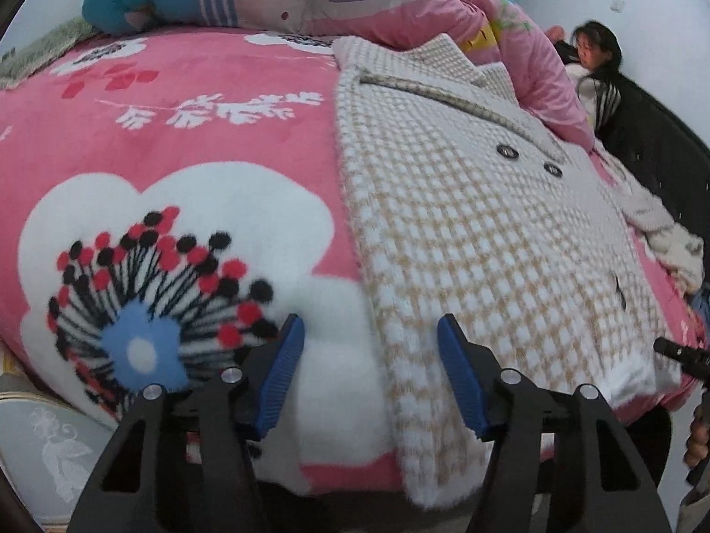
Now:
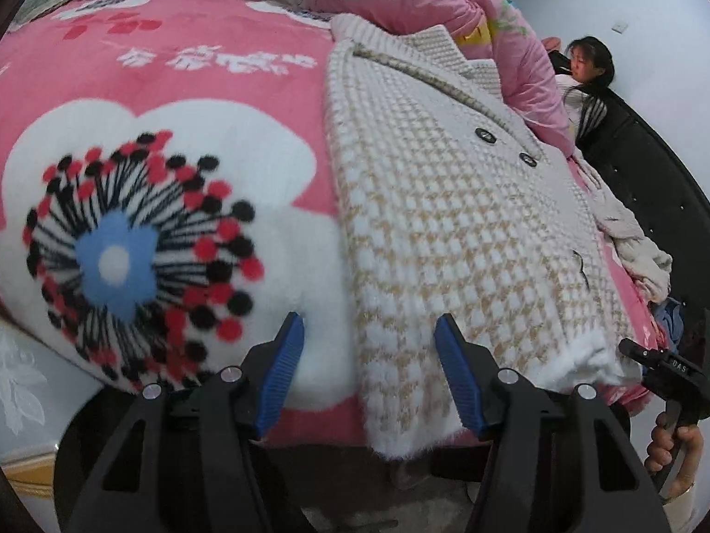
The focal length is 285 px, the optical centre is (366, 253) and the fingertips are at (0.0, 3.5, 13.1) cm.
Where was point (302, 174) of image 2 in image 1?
[318, 238]
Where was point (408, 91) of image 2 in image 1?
[422, 116]
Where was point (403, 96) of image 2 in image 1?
[418, 123]
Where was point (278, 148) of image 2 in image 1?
[291, 210]
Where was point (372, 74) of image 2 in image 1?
[382, 102]
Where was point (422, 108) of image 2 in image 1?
[439, 136]
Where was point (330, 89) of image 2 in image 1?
[340, 131]
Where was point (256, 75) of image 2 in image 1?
[260, 124]
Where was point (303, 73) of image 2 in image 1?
[309, 113]
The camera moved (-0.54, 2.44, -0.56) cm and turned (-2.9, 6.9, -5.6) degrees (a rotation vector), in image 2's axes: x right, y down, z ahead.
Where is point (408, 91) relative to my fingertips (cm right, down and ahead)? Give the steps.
Match in image 1: (422, 116)
Lens distortion: too large to triangulate
Depth ≈ 26.0 cm
Right of the camera ≈ 4.4 cm
Down from the camera ≈ -16.8 cm
From the fingertips = (right, down, depth) − fingertips = (4.4, -16.8, 26.0) − (0.0, 3.5, 13.1) = (4.4, -20.3, 12.9) cm
If I closed now, would that point be between the fingertips? no
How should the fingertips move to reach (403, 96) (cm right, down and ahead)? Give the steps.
Match in image 1: (418, 123)
Lens distortion: too large to triangulate
Depth ≈ 24.9 cm
Right of the camera ≈ 3.7 cm
Down from the camera ≈ -15.5 cm
From the fingertips = (right, down, depth) − fingertips = (3.7, -15.5, 24.9) − (0.0, 3.5, 13.1) = (3.7, -19.0, 11.8) cm
If I closed now, would that point be between the fingertips? no
